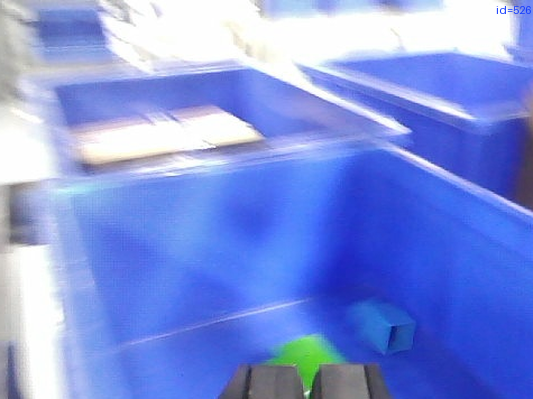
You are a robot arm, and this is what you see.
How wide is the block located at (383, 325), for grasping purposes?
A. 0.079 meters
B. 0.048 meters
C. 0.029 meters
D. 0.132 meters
B
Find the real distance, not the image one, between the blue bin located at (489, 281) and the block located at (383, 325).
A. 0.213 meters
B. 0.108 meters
B
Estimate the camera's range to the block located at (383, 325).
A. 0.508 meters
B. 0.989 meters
A
